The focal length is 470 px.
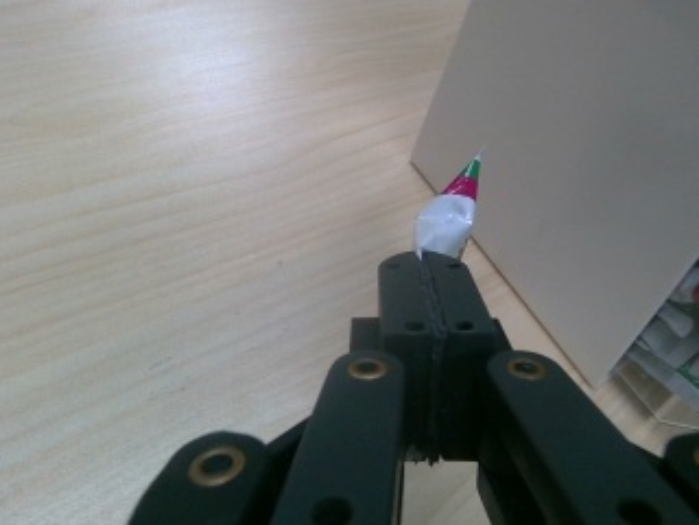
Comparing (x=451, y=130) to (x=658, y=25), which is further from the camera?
(x=451, y=130)

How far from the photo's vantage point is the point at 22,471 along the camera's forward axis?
4.93 inches

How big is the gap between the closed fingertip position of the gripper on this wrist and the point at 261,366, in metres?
0.07

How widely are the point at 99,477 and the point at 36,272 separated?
0.226ft

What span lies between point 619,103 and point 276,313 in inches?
4.84

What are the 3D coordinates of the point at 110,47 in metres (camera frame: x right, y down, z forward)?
(-0.109, -0.098, 0.219)

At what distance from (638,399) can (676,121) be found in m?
0.11

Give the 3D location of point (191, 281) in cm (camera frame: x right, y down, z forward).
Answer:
(-5.4, 0.6, 16.4)

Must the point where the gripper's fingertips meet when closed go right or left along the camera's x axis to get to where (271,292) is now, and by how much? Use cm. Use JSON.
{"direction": "left", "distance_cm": 4.3}

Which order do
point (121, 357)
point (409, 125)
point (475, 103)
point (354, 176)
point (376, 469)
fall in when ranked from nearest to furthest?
point (376, 469), point (121, 357), point (475, 103), point (354, 176), point (409, 125)

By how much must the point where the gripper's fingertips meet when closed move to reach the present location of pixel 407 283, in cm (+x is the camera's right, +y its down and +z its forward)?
(-0.4, -0.2, -1.2)

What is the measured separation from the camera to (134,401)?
5.50 inches

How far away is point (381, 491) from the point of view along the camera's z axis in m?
0.05

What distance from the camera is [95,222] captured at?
168mm

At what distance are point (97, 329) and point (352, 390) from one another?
0.11 meters

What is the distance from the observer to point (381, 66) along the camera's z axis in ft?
0.85

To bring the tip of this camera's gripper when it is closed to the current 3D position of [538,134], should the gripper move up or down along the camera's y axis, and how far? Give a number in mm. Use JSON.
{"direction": "up", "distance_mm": 48}

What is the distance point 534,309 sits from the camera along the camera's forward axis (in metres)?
0.18

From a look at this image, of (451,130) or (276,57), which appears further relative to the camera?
(276,57)

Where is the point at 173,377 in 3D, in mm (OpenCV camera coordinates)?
(-53, 35, 146)

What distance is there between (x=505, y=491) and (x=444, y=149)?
0.15m

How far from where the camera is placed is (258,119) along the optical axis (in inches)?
8.45

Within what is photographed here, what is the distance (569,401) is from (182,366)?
0.388 feet

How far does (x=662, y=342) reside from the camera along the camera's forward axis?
152mm

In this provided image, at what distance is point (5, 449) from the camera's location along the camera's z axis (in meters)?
0.13

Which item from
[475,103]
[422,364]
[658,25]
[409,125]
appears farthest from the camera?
[409,125]

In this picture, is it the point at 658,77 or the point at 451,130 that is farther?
the point at 451,130
